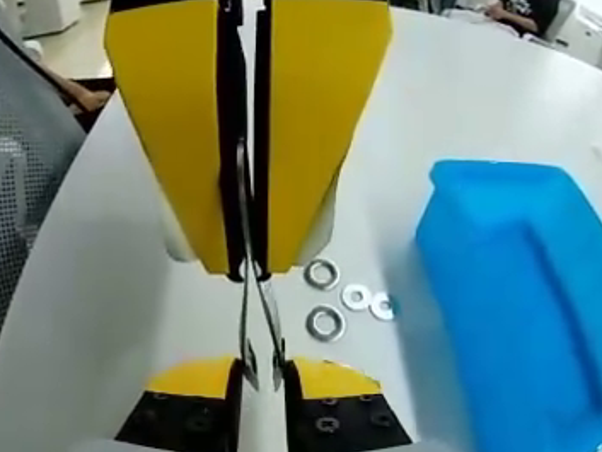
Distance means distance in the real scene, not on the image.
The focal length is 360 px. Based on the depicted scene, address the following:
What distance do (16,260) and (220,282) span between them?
0.493 feet

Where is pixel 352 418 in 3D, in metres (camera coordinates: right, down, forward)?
(0.013, 0.045, 0.076)

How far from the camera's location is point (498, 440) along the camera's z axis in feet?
0.394

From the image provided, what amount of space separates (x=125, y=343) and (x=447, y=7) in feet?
8.472

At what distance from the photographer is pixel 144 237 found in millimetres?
193

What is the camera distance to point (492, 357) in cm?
13.5

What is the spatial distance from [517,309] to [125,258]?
23.0cm

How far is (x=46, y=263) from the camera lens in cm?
16.9

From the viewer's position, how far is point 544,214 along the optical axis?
0.217m

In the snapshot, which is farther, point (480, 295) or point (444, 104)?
point (444, 104)

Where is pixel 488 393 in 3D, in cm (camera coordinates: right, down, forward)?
(8.5, 7.6, 13.4)

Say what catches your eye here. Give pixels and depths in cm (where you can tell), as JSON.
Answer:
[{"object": "tweezers", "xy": [272, 314]}, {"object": "washers", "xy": [326, 323], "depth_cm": 17.4}, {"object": "tabletop", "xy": [401, 120], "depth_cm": 30.9}]

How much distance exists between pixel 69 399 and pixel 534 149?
16.82 inches

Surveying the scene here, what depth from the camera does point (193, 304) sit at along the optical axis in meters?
0.171

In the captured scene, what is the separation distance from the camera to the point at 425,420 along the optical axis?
0.145 m

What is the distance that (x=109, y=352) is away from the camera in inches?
5.75

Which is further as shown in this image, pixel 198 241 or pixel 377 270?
pixel 377 270

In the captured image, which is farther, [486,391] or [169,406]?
[486,391]
